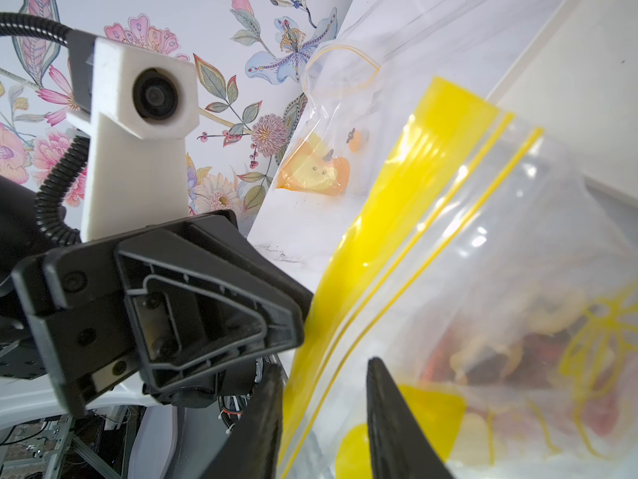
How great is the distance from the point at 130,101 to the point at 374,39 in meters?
0.458

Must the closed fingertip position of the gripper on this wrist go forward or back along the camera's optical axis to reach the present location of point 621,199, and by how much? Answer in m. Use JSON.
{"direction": "forward", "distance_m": 0.073}

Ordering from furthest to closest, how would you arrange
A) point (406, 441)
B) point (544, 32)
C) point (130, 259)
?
point (544, 32) > point (130, 259) > point (406, 441)

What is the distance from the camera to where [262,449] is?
69 millimetres

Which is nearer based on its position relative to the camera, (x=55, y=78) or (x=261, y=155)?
(x=55, y=78)

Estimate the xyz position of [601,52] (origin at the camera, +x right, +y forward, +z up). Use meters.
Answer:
(0.210, 0.192, 0.129)

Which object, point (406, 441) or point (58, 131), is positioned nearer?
point (406, 441)

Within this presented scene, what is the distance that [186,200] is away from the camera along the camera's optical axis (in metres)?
0.146

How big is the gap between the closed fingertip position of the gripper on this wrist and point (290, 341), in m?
0.018

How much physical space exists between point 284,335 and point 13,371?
0.209 metres

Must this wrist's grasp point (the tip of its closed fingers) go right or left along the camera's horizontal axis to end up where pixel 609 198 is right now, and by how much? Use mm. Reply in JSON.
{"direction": "right", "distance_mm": 190}

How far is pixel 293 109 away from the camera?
0.617 m

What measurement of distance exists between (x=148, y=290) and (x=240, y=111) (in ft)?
1.792

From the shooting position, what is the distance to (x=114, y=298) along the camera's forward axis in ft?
0.370

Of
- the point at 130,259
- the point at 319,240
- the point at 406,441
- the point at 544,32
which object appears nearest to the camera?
the point at 406,441

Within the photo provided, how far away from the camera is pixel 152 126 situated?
0.111 meters

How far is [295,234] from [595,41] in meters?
0.390

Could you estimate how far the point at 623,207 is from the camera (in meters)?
0.168

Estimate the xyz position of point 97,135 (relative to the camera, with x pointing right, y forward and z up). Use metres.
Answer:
(-0.089, 0.106, 0.039)

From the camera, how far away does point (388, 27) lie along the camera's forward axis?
41.5 centimetres

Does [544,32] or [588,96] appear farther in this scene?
[544,32]

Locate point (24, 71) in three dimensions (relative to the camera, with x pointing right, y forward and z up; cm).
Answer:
(-45.2, 40.3, 24.1)

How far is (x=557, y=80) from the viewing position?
21.0 centimetres

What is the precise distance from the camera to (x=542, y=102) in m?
0.214

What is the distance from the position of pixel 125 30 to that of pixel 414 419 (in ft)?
2.058

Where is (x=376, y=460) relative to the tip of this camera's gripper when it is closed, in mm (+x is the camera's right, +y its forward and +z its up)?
(15, -18, -12)
